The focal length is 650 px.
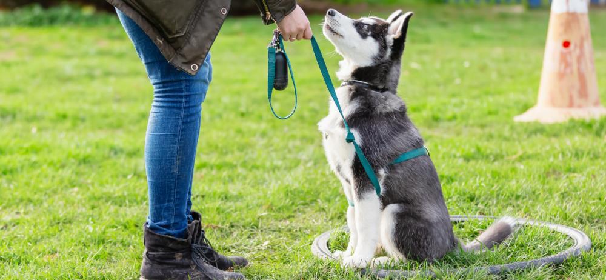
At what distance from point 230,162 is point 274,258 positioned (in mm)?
2011

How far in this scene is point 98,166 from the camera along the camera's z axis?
17.5ft

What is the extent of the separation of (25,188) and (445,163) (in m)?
3.10

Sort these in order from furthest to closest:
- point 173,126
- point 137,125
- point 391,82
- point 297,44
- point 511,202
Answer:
point 297,44 > point 137,125 > point 511,202 > point 391,82 > point 173,126

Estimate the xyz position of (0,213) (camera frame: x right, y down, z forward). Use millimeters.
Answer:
(-1984, 483, 4230)

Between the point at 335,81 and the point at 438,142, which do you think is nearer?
the point at 438,142

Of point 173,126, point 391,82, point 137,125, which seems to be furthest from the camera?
point 137,125

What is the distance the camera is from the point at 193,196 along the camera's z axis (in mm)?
4539

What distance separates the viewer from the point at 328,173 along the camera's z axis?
4.93 meters

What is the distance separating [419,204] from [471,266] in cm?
37

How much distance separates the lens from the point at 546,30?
14625 millimetres

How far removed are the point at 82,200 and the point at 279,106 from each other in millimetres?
3515

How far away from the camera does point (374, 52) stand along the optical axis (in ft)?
10.6

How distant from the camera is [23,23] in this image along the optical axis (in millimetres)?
13273

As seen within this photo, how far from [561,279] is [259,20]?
12588 mm

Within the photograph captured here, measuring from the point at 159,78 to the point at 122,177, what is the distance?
2.45 m

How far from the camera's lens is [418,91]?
841 cm

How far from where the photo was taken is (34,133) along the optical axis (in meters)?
6.30

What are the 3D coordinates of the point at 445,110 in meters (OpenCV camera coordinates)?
(1.56, -0.32, 7.08)

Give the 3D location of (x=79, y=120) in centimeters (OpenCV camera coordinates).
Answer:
(-241, -21, 695)

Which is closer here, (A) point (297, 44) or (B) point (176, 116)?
(B) point (176, 116)

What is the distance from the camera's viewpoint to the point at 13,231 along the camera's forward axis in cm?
387
